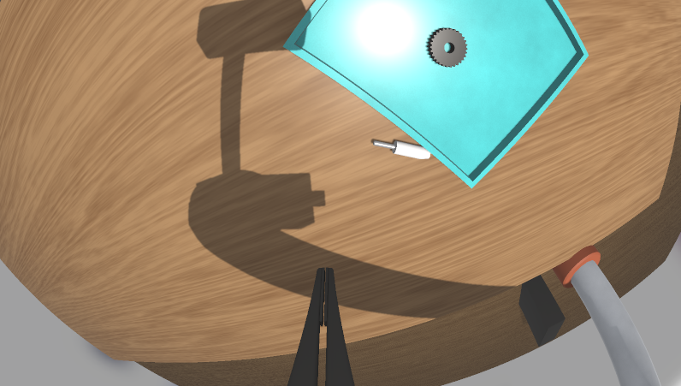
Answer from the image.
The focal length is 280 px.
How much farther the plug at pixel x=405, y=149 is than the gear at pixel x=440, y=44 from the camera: 5 centimeters.
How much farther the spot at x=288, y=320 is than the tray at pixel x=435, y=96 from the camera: 17 centimeters.
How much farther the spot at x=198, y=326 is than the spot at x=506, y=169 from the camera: 15 centimeters.
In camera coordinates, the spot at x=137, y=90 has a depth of 18 centimeters.
